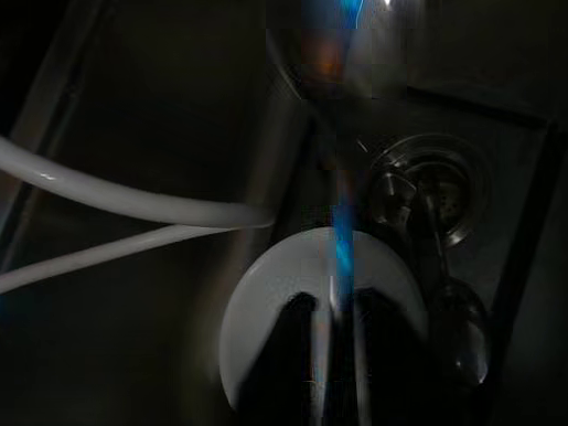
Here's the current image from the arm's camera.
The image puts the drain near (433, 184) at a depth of 36 cm.
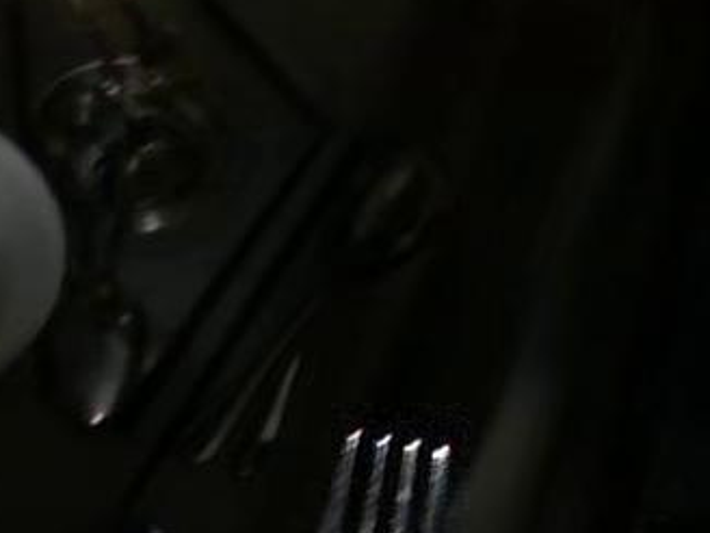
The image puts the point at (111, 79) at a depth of 47 cm.
